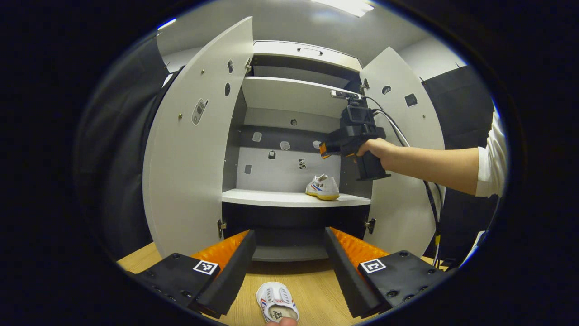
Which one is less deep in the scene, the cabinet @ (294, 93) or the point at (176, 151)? point at (176, 151)
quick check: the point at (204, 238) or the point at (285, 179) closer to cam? point at (204, 238)
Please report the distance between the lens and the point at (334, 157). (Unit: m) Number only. 0.707
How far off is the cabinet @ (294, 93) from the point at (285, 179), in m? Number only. 0.436
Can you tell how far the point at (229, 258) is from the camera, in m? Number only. 0.083
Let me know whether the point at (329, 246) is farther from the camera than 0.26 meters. nope
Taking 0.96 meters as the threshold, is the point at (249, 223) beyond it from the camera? nope
